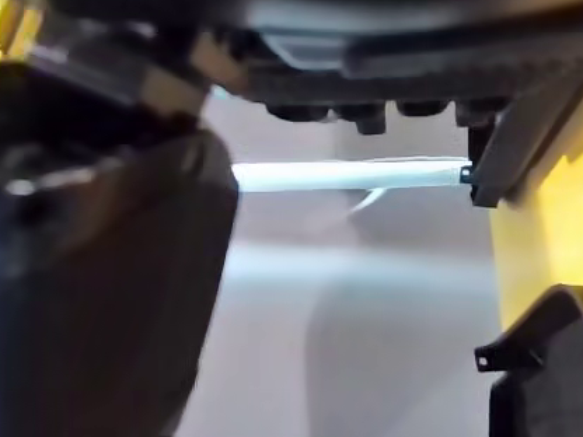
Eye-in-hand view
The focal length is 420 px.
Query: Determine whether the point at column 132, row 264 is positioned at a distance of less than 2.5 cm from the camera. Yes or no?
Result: No
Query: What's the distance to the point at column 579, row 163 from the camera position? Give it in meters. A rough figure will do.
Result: 0.13
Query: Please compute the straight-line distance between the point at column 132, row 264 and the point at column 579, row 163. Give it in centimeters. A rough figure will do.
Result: 14
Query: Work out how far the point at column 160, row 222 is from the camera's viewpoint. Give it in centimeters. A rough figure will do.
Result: 6
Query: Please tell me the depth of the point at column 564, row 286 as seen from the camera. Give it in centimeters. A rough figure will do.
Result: 12
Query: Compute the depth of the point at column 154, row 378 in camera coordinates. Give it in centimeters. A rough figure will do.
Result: 7
